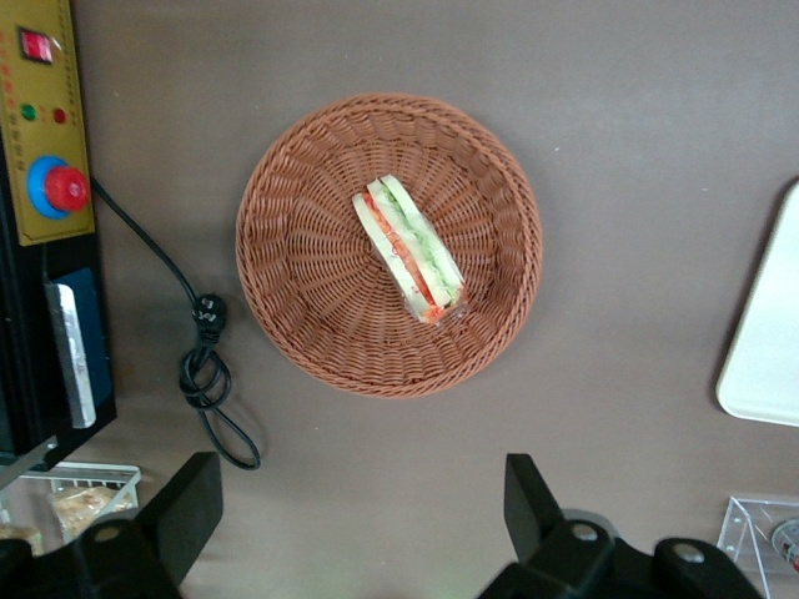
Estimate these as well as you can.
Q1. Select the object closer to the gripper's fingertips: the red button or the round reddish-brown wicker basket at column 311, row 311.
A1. round reddish-brown wicker basket

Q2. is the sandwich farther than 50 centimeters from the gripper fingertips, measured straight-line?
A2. No

